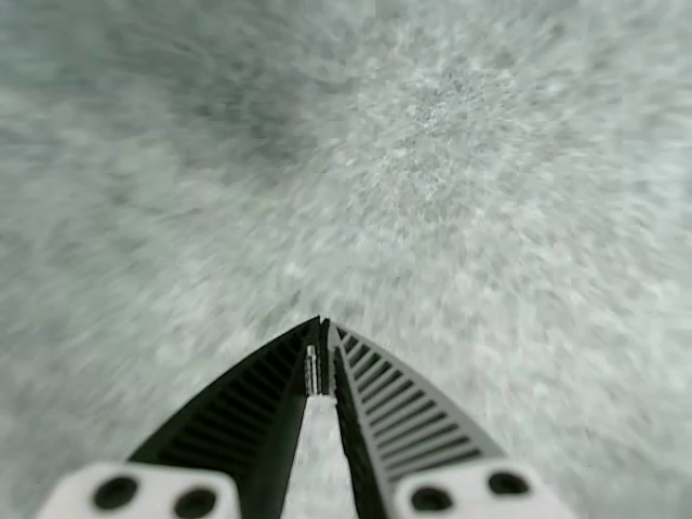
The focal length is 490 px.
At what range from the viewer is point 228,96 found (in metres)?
0.13

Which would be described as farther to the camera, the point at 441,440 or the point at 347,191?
the point at 347,191

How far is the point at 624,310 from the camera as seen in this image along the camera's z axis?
0.16 metres

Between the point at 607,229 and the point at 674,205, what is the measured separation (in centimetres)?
1.9

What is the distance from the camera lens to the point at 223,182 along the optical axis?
0.465ft

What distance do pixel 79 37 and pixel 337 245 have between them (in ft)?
0.29

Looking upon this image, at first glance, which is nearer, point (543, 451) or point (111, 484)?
point (111, 484)

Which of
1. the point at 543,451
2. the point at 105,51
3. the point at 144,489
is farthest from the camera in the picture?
the point at 543,451

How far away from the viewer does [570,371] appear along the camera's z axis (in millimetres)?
166

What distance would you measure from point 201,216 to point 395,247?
58mm

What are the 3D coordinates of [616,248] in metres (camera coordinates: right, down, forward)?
(0.083, -0.002, 0.147)

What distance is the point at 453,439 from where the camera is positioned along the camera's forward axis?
0.274 ft

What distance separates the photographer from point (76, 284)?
155 millimetres

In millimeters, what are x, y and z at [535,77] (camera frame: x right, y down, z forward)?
(51, -46, 128)

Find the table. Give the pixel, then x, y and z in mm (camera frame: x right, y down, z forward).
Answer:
(487,162), at (42, -26, 138)

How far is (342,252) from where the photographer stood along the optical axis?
0.492 feet

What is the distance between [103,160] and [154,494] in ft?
0.33

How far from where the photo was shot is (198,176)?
141 mm
